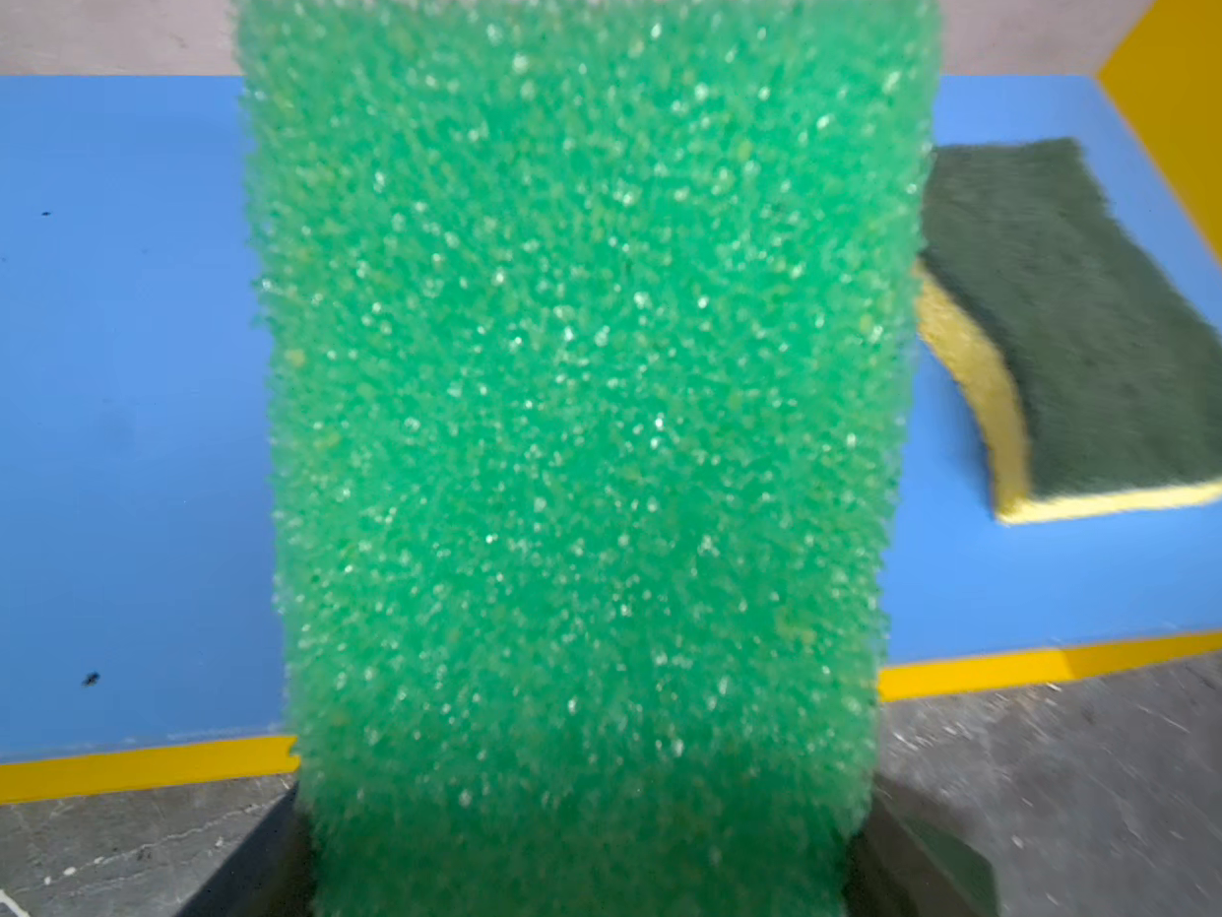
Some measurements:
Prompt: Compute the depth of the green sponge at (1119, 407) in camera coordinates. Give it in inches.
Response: 6.9 in

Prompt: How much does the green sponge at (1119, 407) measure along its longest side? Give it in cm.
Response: 11.3 cm

